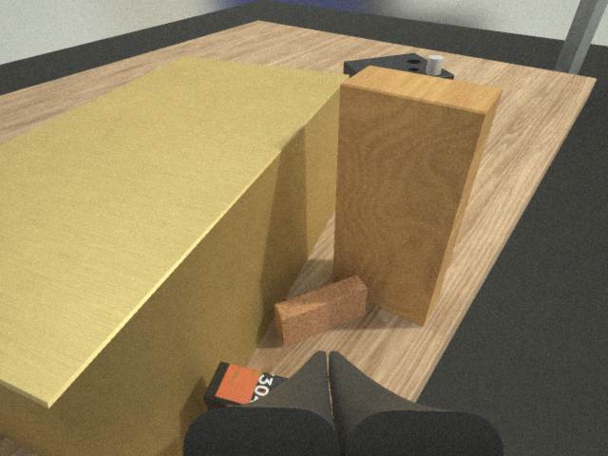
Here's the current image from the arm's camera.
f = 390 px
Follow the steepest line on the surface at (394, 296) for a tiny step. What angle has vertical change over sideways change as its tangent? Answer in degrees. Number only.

90

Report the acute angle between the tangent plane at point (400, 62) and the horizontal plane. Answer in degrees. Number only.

0

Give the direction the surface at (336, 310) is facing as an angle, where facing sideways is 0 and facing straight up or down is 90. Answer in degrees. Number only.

0

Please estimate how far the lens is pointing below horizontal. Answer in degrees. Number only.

40

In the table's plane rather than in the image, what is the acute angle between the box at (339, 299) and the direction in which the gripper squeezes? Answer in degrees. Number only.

25

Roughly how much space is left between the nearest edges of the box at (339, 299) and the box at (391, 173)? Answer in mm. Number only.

4

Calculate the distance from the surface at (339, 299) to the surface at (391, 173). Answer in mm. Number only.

77

